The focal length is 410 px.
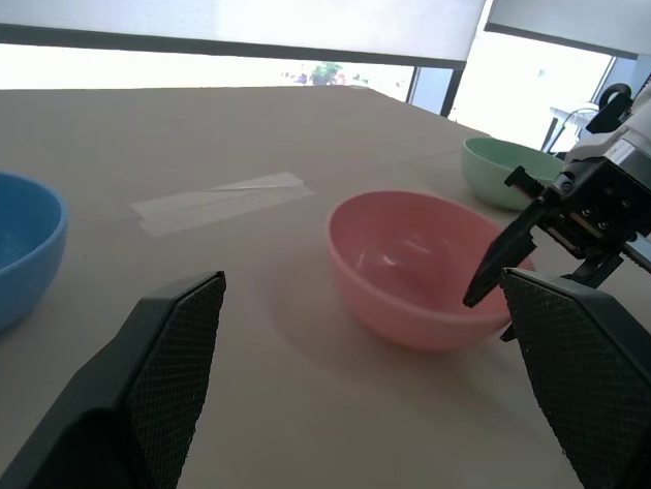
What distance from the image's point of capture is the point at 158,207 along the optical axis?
36.5cm

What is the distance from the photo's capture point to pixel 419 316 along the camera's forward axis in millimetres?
213

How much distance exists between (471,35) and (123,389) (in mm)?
1724

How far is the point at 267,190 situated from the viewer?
16.70 inches

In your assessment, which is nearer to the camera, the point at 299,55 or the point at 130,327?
the point at 130,327

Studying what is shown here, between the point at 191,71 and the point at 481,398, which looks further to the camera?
the point at 191,71

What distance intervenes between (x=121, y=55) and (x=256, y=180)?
62.7cm

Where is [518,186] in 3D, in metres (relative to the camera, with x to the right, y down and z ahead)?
(0.124, -0.037, 0.262)

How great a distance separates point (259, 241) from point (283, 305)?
0.270 ft

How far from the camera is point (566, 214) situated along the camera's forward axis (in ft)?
0.76

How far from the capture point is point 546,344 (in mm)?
84

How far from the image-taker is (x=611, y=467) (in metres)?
0.06

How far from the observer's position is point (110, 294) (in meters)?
0.26

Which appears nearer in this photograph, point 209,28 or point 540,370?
point 540,370

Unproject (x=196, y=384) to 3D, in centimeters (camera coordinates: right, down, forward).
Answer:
(-2.6, 2.8, 8.2)

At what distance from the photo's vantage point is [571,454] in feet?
0.25

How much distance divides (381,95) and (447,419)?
0.83 m
